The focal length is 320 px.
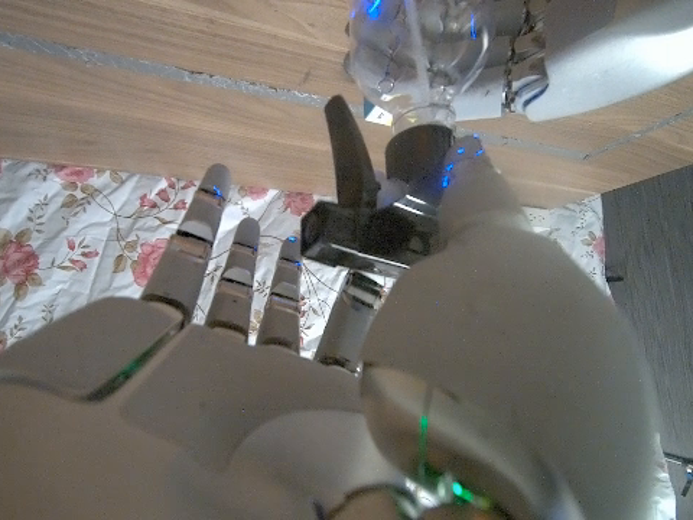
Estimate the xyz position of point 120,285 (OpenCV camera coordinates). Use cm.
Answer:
(-35.8, 3.7, 48.0)

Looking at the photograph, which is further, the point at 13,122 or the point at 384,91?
the point at 13,122

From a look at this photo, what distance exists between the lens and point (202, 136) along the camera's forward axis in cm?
42.4

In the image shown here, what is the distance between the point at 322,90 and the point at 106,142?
30.8 centimetres

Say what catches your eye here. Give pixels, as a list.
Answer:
- clear bottle (420, 52)

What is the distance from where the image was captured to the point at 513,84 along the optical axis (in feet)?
0.553

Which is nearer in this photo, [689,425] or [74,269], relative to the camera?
[74,269]

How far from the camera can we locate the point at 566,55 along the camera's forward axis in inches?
5.95

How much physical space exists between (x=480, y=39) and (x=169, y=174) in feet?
1.665

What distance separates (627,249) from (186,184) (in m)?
1.943

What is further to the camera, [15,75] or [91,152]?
[91,152]

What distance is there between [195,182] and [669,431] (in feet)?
6.832

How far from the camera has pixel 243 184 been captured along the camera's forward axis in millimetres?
575

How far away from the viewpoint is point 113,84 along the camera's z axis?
323 mm

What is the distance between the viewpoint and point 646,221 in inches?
63.24

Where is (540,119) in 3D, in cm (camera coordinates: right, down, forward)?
(10.0, -6.7, 18.0)

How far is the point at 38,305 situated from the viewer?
0.437 m

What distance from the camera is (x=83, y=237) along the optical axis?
473 millimetres
